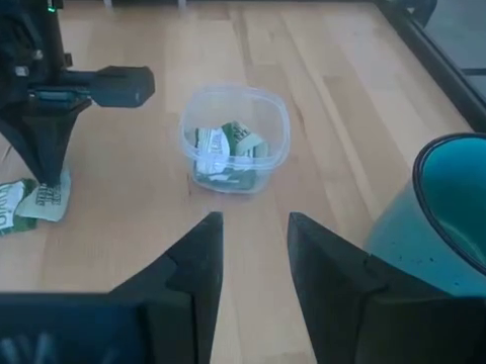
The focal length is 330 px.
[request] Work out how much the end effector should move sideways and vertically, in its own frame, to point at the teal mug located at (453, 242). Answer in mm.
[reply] 109 millimeters to the right, 34 millimeters down.
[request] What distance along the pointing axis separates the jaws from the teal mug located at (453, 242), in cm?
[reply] About 5.3 centimeters.
